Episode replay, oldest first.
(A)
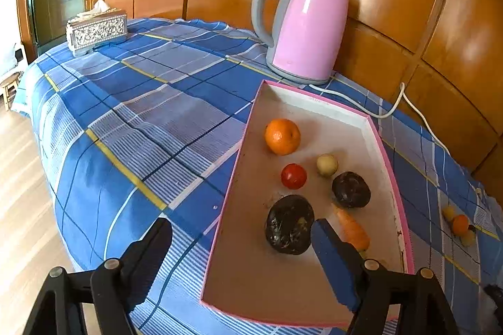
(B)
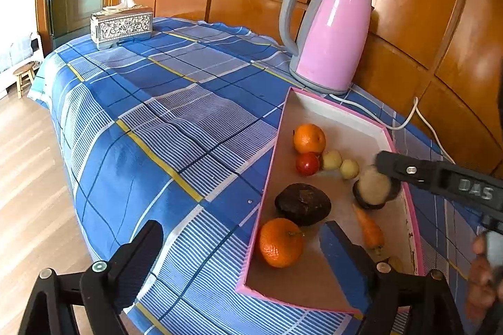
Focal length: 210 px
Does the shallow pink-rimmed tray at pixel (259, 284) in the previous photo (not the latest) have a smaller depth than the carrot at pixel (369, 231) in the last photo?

yep

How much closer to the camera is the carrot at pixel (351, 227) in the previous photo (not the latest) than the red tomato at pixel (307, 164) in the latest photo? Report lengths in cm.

4.6 cm

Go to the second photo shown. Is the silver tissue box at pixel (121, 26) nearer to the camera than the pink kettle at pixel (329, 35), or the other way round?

the pink kettle

